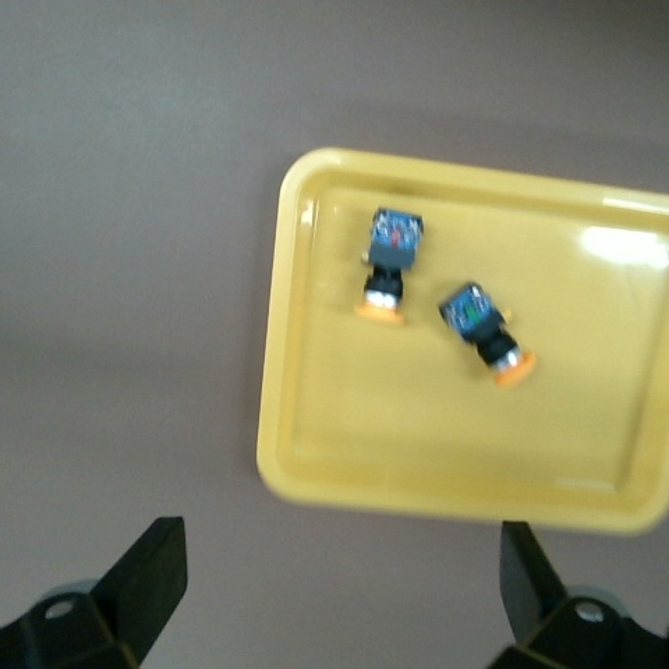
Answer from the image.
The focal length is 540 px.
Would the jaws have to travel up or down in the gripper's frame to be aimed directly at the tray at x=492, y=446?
In gripper coordinates, the vertical direction toward the tray at x=492, y=446 is down.
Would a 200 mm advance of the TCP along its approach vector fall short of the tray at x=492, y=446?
Yes.
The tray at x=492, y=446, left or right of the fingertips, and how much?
0.104 m to the right to line up with the tray at x=492, y=446.
